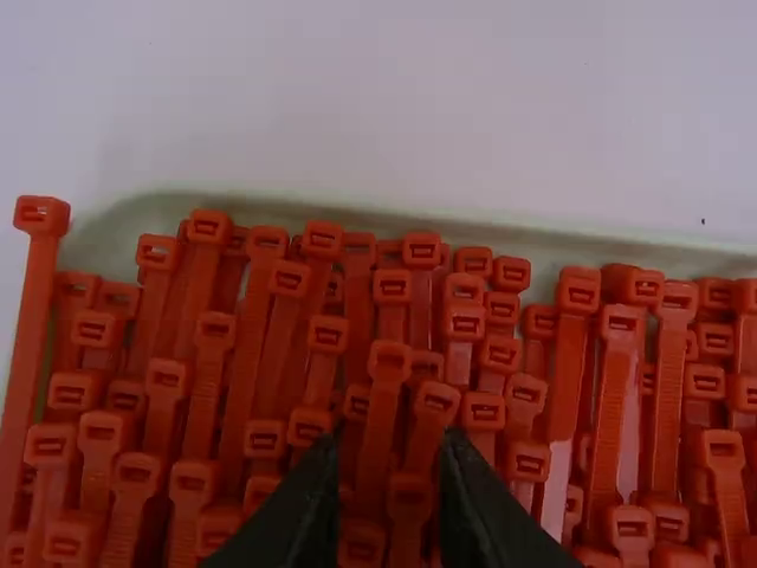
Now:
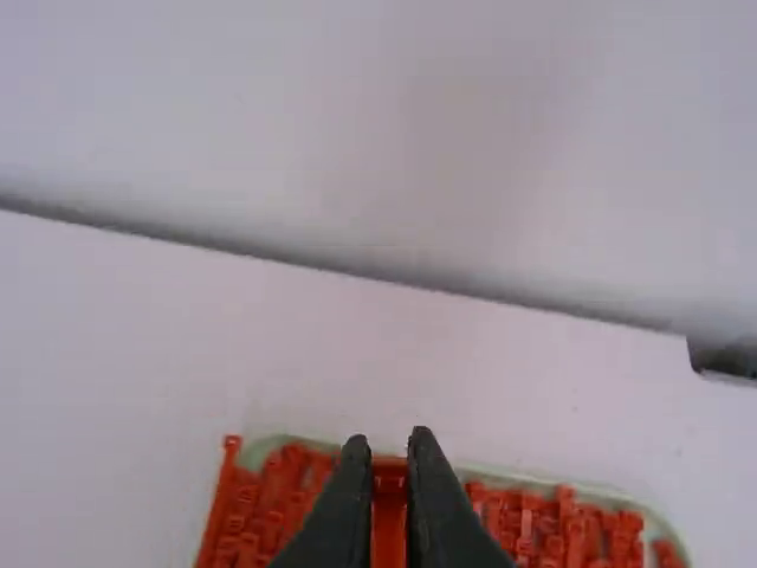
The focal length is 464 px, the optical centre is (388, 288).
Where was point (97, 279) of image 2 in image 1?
out of view
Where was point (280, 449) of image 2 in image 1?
[173, 230]
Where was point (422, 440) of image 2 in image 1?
on the gripper
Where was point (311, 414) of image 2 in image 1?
[245, 156]
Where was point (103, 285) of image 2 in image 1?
out of view
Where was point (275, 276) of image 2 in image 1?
out of view
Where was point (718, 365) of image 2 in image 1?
out of view
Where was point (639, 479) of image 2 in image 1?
out of view
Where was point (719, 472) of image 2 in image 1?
out of view
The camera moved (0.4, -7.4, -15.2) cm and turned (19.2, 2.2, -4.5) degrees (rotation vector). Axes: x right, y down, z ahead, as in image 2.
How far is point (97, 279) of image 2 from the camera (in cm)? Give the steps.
In image 1: out of view, so can't triangulate
Depth: about 31.4 cm
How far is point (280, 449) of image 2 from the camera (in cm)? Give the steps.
In image 1: (173, 230)
Lens distortion: small
Without the rotation = (173, 230) rotated by (-19.2, -2.2, 4.5) degrees = (148, 369)
Shift in x = 148 - 280 = -132 px
Pixels from centre = 148 - 388 = -240 px
Depth = (focal length * move right - pixels from centre * move ahead) / shift = (464 * 0.4 - (-240) * (-15.2)) / (-132) = (185.6 - 3648) / (-132) = -3462.4 / (-132) = 26.2 cm
